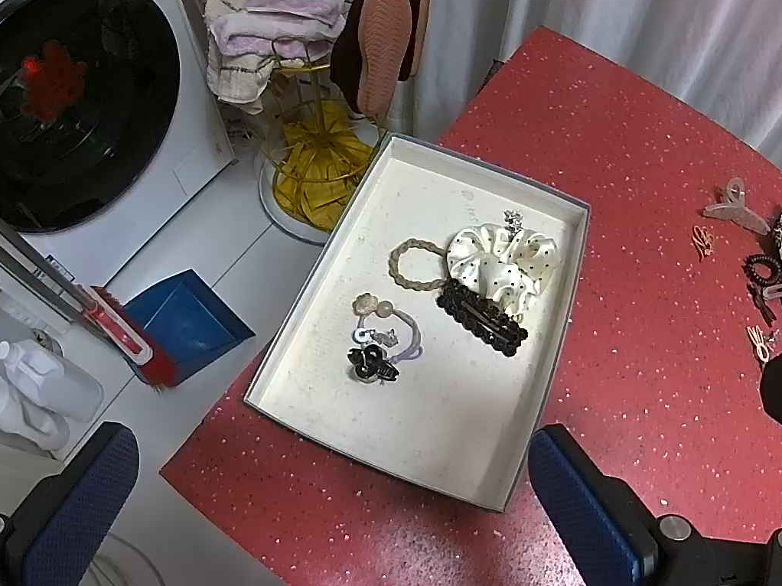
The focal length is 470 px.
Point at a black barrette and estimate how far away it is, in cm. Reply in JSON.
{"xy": [470, 308], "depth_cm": 38.1}
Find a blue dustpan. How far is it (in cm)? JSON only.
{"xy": [193, 325], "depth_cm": 103.7}
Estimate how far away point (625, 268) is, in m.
0.405
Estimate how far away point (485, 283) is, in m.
0.372
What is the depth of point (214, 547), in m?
0.828
